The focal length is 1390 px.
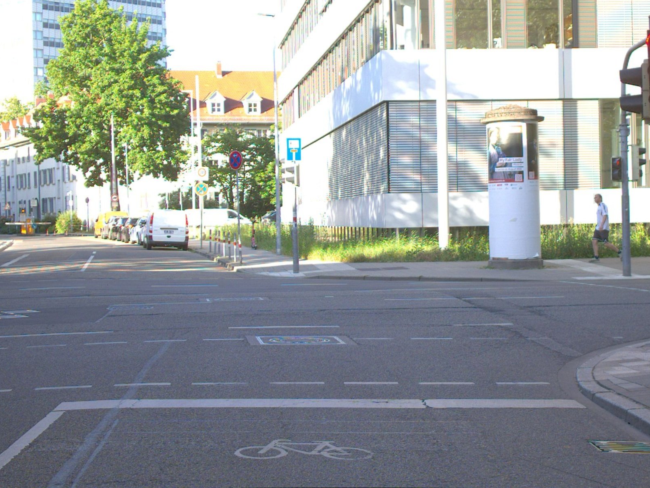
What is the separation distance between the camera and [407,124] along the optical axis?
47022mm

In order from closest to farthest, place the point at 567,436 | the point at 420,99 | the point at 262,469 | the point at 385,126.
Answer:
the point at 262,469 → the point at 567,436 → the point at 420,99 → the point at 385,126

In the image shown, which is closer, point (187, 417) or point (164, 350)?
point (187, 417)

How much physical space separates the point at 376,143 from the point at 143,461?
44462 millimetres

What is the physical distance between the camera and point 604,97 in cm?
4754

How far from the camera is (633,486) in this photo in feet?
26.9

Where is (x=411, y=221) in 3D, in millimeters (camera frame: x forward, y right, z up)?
(46940, 2931, 736)

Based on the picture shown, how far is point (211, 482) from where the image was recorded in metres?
8.09

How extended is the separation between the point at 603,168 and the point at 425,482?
40.5 metres

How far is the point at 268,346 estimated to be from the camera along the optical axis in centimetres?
1606

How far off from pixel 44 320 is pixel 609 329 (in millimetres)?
8289

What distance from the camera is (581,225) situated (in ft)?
134

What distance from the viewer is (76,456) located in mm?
9114

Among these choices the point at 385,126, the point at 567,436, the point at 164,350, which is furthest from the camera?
the point at 385,126

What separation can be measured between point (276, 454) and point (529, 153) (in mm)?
27686

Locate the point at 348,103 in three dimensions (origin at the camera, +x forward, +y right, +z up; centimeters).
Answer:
(6037, 104, 602)

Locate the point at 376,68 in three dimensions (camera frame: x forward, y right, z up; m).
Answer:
(51.44, 1.90, 6.42)

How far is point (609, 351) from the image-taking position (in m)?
15.8

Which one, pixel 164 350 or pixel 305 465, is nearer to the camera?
pixel 305 465

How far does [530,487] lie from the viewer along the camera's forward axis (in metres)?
8.12

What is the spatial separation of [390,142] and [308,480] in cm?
4134

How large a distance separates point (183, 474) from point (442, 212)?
3910 cm

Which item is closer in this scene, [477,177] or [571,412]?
[571,412]
